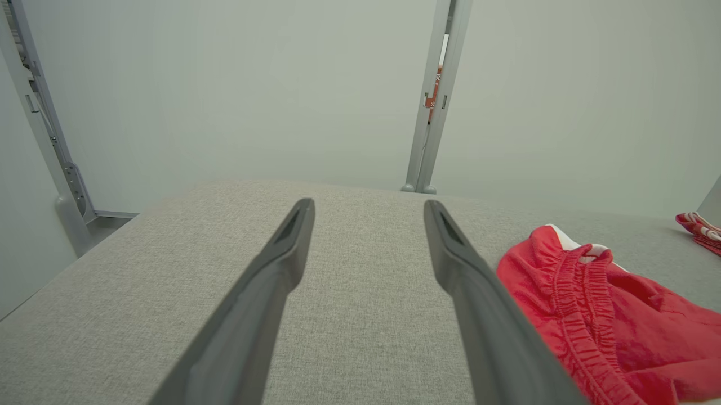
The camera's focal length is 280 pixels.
<question>What depth does the camera see the spot at pixel 435,107 at? Report lengths in inches.</question>
<answer>28.2</answer>
<question>How far does the spot at pixel 572,37 sit from the garment at 608,304? Report lengths in inches.</question>
<answer>27.5</answer>
<question>The spot at pixel 213,211: more than 9 inches from the lens or not?</question>
<answer>Yes.</answer>
